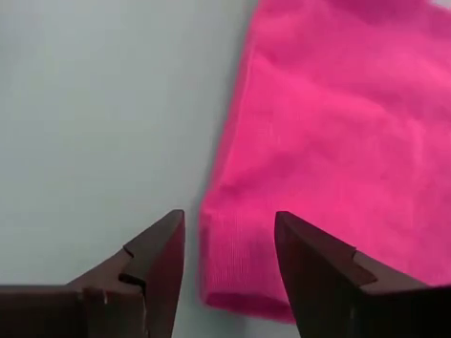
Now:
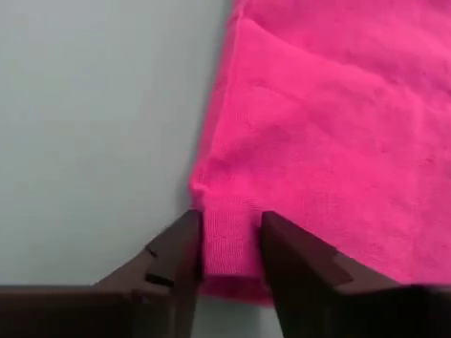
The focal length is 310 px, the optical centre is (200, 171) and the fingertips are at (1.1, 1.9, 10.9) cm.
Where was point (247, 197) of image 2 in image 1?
[255, 221]
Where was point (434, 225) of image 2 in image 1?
[430, 248]
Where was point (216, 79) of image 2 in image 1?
[228, 115]
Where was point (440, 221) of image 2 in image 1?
[437, 245]
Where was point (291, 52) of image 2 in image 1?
[300, 87]
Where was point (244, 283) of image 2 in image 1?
[248, 298]
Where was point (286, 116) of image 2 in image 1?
[293, 146]
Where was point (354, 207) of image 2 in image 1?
[355, 231]
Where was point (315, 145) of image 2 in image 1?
[320, 173]
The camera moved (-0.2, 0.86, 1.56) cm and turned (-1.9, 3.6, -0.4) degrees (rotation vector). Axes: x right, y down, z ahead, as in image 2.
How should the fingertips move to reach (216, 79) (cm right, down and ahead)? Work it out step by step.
Match in image 1: (228, 115)
Lens distortion: small
With the camera's turn undone = (228, 115) rotated by (1.9, -3.6, 0.4) degrees = (209, 105)
Parallax in y = 105 - 79 = 26 px
Pixels from centre = 105 - 171 = -66 px
Depth = (focal length * move down - pixels from centre * move ahead) / parallax = (310 * 0.86 - (-66) * 1.56) / 26 = (266.6 - (-102.96)) / 26 = 369.56 / 26 = 14.2 cm
Right of the camera = (x - centre x) * depth / focal length = (216 - 200) * 14.2 / 310 = 0.7 cm
Down from the camera = (y - centre y) * depth / focal length = (79 - 171) * 14.2 / 310 = -4.2 cm
Offset = (right, down, depth) - fingertips = (0.7, -4.2, 14.2) - (1.1, 1.9, 10.9) = (-0.4, -6.1, 3.3) cm
Between the fingers? no
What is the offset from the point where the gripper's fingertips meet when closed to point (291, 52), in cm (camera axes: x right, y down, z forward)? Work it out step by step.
Match in image 1: (300, 87)
Lens distortion: small
With the camera's turn undone = (300, 87) rotated by (1.9, -3.6, 0.4) degrees = (280, 78)
Parallax in y = 78 - 52 = 26 px
Pixels from centre = 78 - 171 = -93 px
Depth = (focal length * move down - pixels from centre * move ahead) / parallax = (310 * 0.86 - (-93) * 1.56) / 26 = (266.6 - (-145.08)) / 26 = 411.68 / 26 = 15.8 cm
Right of the camera = (x - centre x) * depth / focal length = (291 - 200) * 15.8 / 310 = 4.6 cm
Down from the camera = (y - centre y) * depth / focal length = (52 - 171) * 15.8 / 310 = -6.1 cm
Offset = (right, down, depth) - fingertips = (4.6, -6.1, 15.8) - (1.1, 1.9, 10.9) = (3.5, -8.0, 4.9) cm
Between the fingers? no
